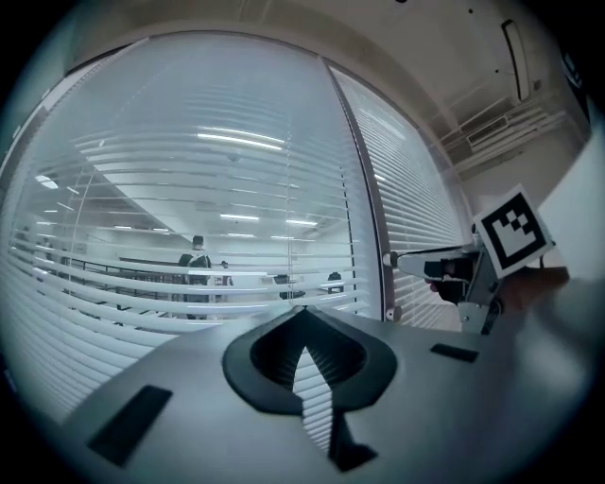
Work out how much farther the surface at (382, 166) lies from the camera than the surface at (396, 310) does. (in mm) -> 127
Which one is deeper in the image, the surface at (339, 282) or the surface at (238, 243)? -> surface at (339, 282)
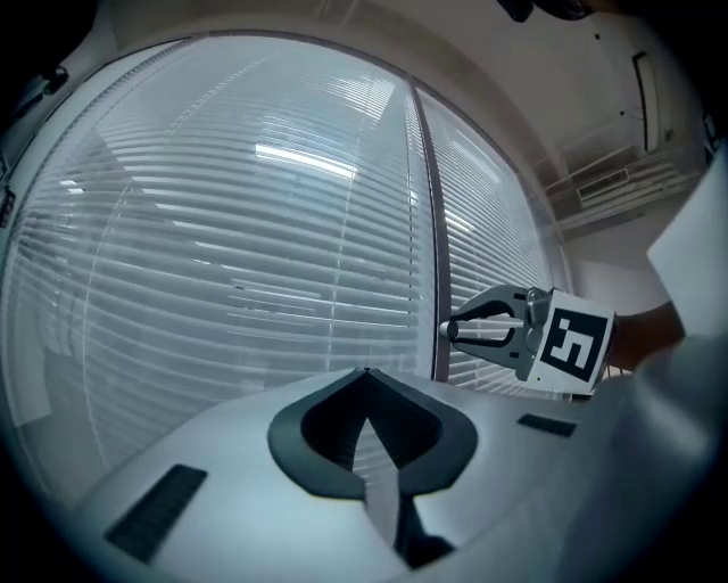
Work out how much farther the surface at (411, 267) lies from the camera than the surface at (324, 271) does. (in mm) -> 53
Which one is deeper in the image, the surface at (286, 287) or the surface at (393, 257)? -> surface at (393, 257)
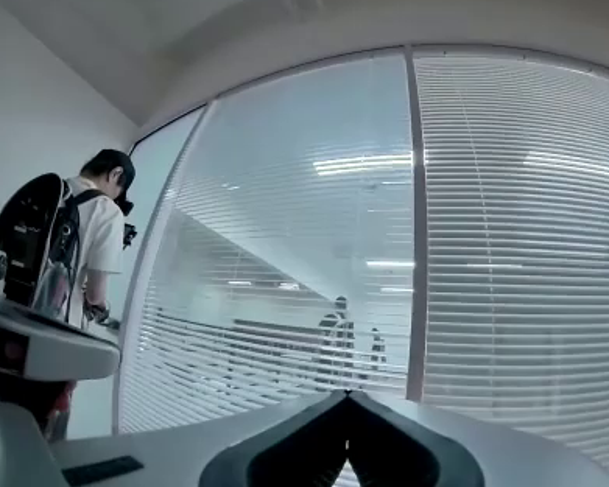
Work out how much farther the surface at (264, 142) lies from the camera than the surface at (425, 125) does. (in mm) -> 285
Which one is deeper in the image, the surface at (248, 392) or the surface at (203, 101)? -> surface at (203, 101)
